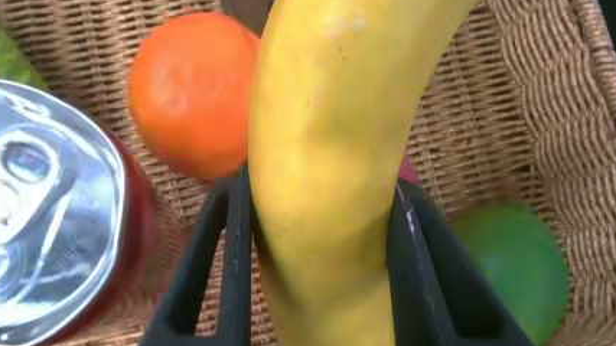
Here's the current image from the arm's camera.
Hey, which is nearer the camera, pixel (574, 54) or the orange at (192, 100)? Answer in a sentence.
I'd say the orange at (192, 100).

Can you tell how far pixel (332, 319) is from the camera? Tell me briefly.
0.115m.

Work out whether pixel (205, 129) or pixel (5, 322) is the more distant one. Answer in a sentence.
Pixel (205, 129) is the more distant one.

